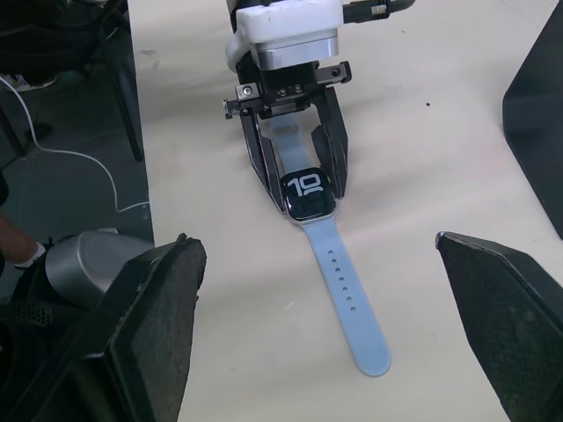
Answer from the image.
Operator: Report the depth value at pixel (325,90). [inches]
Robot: ~9.2 in
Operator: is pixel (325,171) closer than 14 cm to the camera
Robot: no
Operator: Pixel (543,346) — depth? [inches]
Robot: ~2.4 in
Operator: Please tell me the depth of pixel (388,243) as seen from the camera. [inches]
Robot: ~8.7 in
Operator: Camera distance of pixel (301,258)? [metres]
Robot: ~0.221 m
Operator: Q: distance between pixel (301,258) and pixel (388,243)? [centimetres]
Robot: ~5.7 cm
